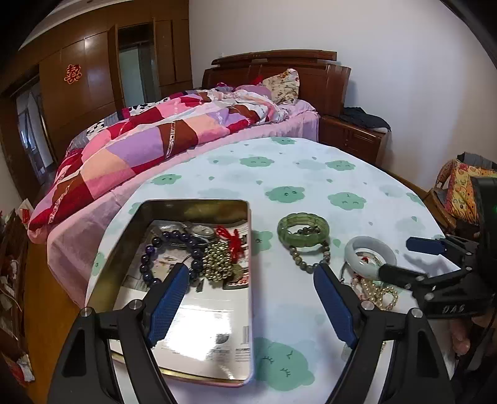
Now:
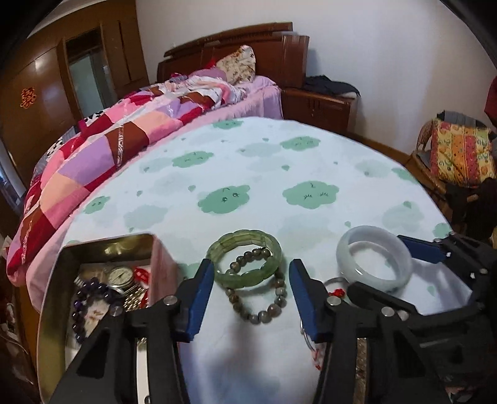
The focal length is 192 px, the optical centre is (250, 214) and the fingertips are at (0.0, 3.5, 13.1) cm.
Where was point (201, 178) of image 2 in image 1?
[266, 177]
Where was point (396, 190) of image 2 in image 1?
[407, 208]
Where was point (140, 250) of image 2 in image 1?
[219, 217]
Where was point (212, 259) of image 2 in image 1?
[284, 226]
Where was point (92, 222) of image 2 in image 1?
[163, 191]
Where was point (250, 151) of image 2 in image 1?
[303, 165]
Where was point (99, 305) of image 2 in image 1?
[172, 253]
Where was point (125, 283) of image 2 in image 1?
[208, 235]
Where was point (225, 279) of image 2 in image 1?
[294, 238]
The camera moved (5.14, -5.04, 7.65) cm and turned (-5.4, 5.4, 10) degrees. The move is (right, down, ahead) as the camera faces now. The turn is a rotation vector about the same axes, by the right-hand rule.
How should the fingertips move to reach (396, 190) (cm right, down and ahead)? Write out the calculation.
Same point in image 1: (407, 208)
Lens distortion: too large to triangulate
Depth by eye ≈ 20.4 cm
Right of the camera ≈ 19.9 cm
Down from the camera ≈ -3.3 cm
From the fingertips = (right, down, depth) - fingertips = (19.9, -3.3, 20.4) - (0.0, 3.5, 13.1) = (19.9, -6.8, 7.3) cm
Between the fingers? no
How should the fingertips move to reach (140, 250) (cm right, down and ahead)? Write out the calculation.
Same point in image 1: (219, 217)
Lens distortion: too large to triangulate
Depth by eye ≈ 16.2 cm
Right of the camera ≈ -10.7 cm
Down from the camera ≈ 3.5 cm
From the fingertips = (right, down, depth) - fingertips = (-10.7, 3.5, 16.2) - (0.0, 3.5, 13.1) = (-10.7, 0.0, 3.1) cm
Between the fingers? no
